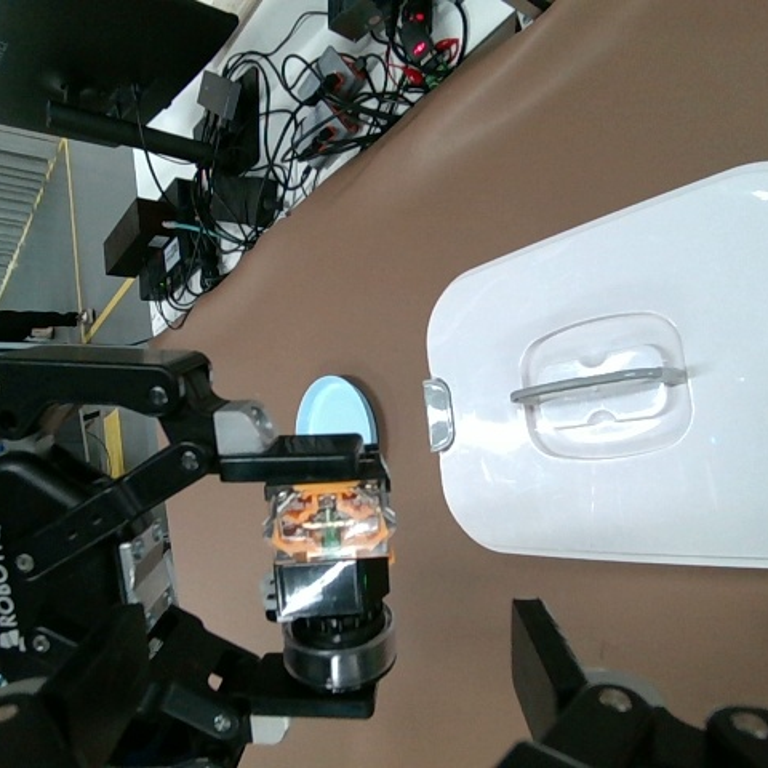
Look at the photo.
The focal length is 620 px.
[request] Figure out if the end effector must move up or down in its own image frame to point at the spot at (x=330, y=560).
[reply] up
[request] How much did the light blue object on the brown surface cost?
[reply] I can't tell what the light blue object cost from the photo.
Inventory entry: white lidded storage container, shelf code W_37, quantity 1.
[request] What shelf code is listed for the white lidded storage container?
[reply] The listed shelf code is W_37.
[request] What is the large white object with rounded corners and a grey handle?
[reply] It looks like a plastic storage box with a lid, seen from above.
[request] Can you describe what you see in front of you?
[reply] A brown-covered table holds a large white lidded container and a small light blue object, with black robot arm parts reaching in from the left and the bottom. Towards the top left there is a tangle of black cables and small electronic boxes on a white surface, next to a black screen or panel. Beyond the table is a grey floor with yellow lines.
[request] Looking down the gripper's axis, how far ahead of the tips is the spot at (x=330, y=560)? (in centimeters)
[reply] 0.9 cm
